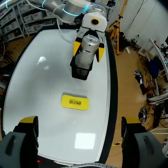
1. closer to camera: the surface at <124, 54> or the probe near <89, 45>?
The probe near <89, 45> is in front.
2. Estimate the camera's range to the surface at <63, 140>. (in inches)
Maybe 9.4 in.
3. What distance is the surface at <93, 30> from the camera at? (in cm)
It's 21.5 cm away.
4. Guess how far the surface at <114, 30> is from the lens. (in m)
Somewhere near 1.264 m.
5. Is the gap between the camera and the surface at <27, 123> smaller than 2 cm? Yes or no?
no
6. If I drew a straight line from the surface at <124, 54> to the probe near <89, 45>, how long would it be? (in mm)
~1937 mm
